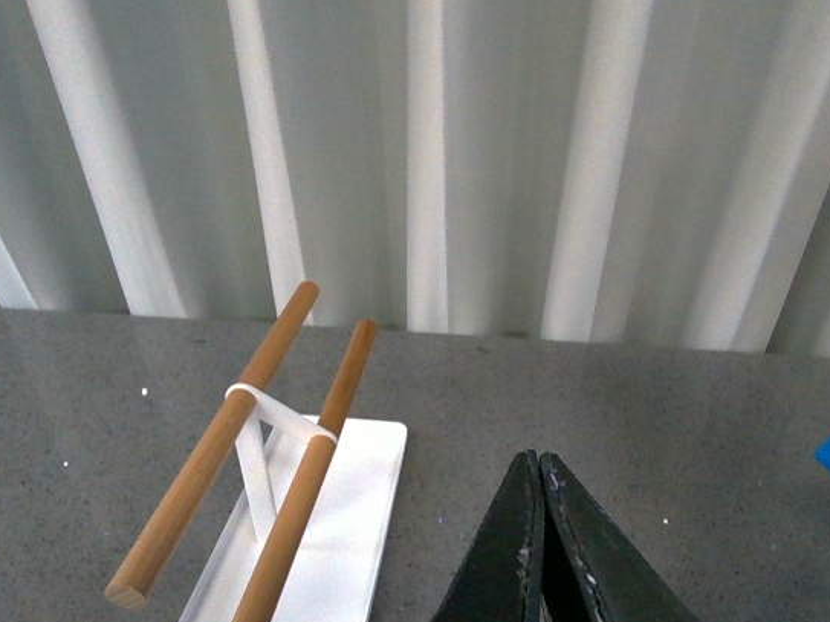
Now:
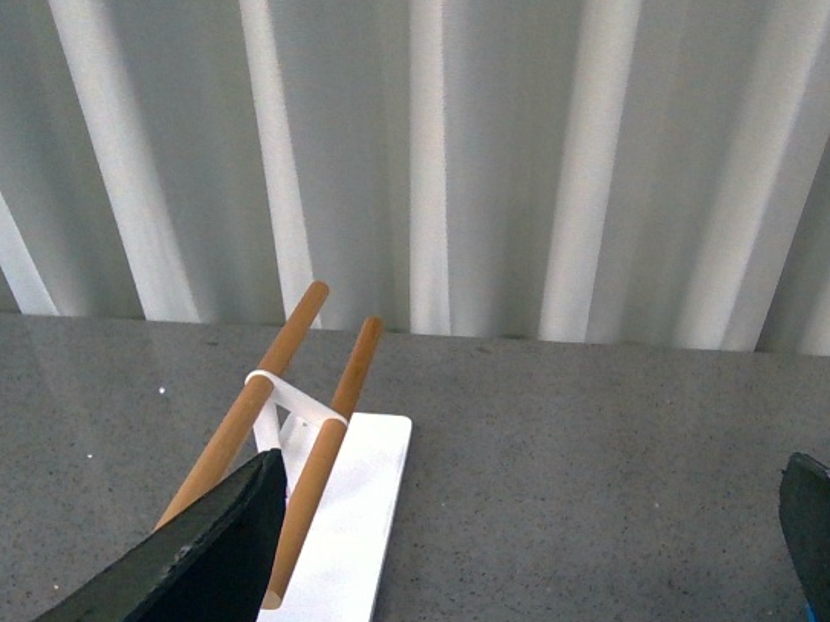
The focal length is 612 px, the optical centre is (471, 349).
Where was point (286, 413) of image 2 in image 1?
[270, 428]
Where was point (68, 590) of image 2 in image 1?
[37, 617]
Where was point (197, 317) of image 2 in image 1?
[184, 311]
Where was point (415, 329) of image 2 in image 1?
[411, 326]
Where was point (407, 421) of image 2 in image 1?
[402, 427]
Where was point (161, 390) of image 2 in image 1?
[143, 392]
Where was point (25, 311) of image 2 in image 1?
[3, 303]
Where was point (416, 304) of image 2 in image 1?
[413, 301]
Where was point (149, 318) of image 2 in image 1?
[133, 313]
